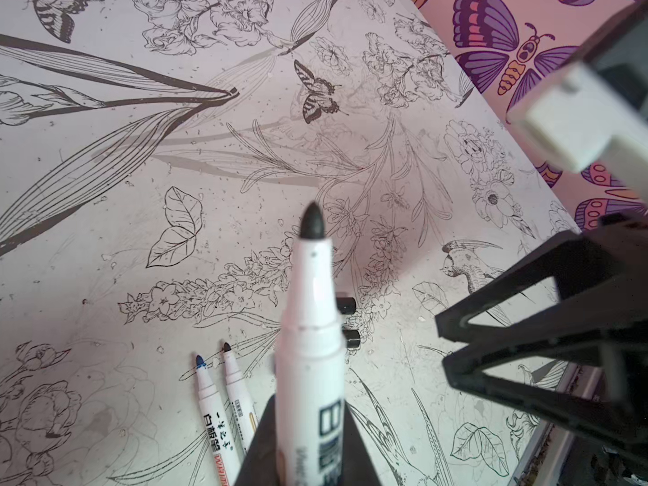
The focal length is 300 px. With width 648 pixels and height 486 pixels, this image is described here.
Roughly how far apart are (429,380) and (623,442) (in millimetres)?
167

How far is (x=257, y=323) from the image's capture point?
0.23m

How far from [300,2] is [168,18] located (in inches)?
7.85

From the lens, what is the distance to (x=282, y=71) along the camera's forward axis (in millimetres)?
348

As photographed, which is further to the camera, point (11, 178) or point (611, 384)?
point (11, 178)

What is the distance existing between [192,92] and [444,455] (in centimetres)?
37.4

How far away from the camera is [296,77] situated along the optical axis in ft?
1.16

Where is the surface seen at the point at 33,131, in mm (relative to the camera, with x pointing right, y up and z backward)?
(-209, 75, -205)

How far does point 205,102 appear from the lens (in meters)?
0.28

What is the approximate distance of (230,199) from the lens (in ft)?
0.84

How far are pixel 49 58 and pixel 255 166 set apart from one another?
0.589 ft

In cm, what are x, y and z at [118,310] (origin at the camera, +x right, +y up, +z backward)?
(-13.5, -4.1, -19.1)

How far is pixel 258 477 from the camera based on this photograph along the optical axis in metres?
0.06

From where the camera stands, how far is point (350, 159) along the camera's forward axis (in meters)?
0.34

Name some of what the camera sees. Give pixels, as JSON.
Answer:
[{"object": "white pen", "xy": [312, 332]}]

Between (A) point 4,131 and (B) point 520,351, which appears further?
(A) point 4,131

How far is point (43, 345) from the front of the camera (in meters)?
0.17

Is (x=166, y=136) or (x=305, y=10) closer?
(x=166, y=136)
